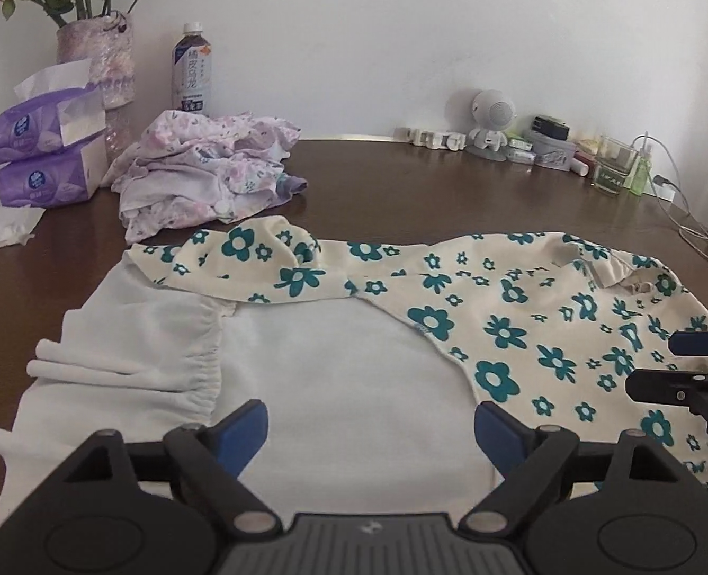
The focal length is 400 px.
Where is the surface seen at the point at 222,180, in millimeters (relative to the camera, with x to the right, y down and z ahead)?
(-135, -110, 379)

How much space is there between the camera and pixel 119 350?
0.205 m

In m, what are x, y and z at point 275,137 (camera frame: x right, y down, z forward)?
(-0.091, -0.174, 0.427)

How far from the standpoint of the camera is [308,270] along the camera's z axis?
274 mm

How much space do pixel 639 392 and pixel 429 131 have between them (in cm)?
60.7

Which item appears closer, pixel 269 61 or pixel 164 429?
pixel 164 429

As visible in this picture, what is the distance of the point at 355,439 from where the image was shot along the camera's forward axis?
184 millimetres

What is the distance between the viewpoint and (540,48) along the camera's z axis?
2.107 ft

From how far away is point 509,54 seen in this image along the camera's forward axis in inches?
25.30

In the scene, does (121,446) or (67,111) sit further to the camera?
(67,111)

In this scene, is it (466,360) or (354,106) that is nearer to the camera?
(466,360)

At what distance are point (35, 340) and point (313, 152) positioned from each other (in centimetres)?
48.4

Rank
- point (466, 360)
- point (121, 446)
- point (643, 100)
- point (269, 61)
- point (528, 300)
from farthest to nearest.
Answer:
1. point (643, 100)
2. point (269, 61)
3. point (528, 300)
4. point (466, 360)
5. point (121, 446)

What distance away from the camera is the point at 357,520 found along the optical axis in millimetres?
58

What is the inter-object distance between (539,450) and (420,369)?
148 millimetres

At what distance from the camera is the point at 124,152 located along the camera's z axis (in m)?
0.381

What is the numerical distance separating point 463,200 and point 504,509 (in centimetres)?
45.9

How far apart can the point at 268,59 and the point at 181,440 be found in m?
0.647

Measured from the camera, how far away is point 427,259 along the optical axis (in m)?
0.311

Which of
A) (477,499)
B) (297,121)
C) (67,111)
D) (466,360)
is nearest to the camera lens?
(477,499)

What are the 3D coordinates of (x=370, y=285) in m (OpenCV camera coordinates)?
(0.012, -0.001, 0.285)

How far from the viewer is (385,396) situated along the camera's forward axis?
209mm

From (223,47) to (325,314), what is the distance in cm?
53.3
